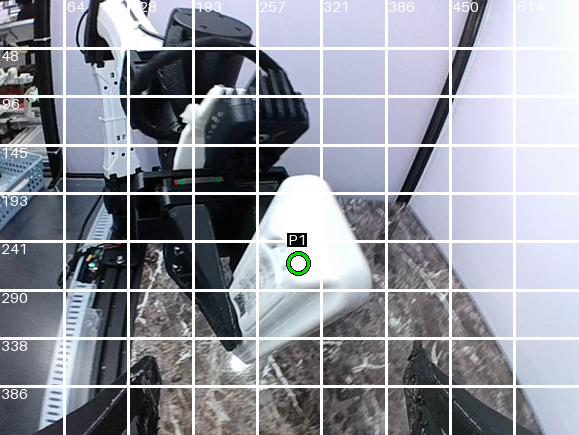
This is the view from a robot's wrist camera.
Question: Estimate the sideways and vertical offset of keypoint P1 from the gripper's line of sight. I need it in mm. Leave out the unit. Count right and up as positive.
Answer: [5, 35]

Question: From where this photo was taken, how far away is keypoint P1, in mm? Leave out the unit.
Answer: 94

